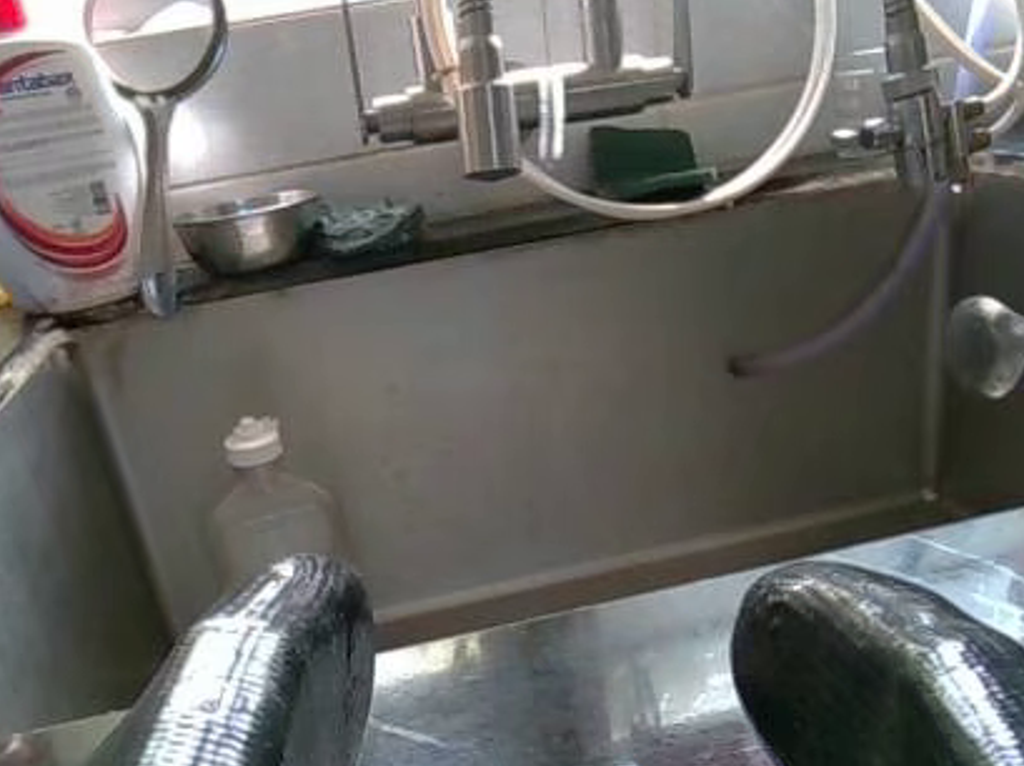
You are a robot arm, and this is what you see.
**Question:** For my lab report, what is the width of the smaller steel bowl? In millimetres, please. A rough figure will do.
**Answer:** 38 millimetres

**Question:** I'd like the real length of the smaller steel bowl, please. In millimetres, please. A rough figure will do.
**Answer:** 70 millimetres

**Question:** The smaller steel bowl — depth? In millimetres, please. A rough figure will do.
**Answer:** 543 millimetres

